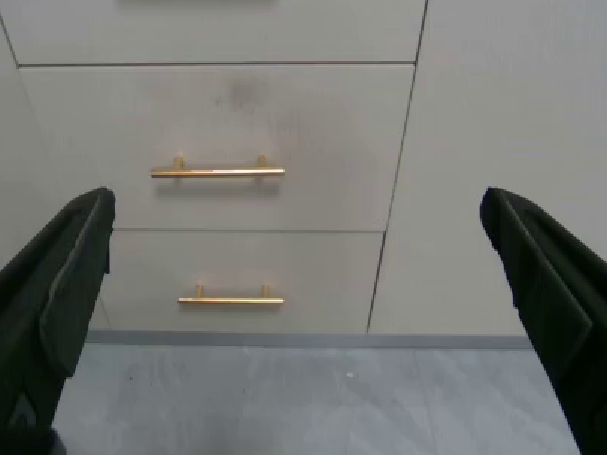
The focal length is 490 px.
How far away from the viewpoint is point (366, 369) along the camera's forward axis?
83.2 centimetres

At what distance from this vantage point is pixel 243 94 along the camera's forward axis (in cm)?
52.3

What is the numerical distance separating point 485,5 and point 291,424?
62.5cm

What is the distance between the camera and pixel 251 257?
0.697 m

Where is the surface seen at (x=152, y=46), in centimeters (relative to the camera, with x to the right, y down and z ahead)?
(-15.3, -18.3, 48.0)

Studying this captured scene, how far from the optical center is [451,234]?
26.80 inches

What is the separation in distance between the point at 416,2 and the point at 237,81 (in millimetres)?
192

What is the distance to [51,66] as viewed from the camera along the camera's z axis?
49.0 centimetres

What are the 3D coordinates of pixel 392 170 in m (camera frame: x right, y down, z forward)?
(0.107, -0.069, 0.603)

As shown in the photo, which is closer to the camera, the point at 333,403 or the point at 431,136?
the point at 431,136

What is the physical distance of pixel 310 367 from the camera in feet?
2.721

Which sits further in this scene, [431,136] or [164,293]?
[164,293]

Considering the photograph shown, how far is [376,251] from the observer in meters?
0.699

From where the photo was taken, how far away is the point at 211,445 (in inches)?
29.12

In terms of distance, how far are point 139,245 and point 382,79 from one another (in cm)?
39.3

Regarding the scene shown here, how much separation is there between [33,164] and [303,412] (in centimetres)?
53.5

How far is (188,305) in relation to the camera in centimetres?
76.8

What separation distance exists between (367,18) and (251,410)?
596 millimetres

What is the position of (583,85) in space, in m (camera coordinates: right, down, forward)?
(0.297, -0.151, 0.537)

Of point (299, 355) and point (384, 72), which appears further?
point (299, 355)

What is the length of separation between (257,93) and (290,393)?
1.635 ft
